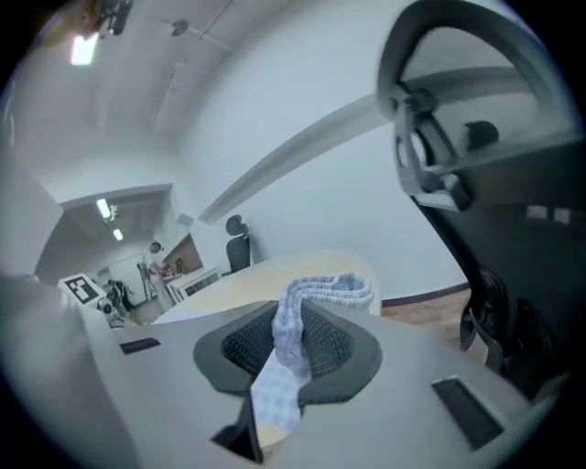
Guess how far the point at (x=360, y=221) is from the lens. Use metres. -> 0.917 metres
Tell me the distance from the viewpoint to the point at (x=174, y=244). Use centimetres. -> 282.7 centimetres
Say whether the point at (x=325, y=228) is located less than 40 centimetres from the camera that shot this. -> no
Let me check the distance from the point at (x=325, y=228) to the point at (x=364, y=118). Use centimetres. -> 84.7 centimetres
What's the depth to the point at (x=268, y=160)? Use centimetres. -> 107.6 centimetres
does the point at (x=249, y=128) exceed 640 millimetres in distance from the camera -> yes
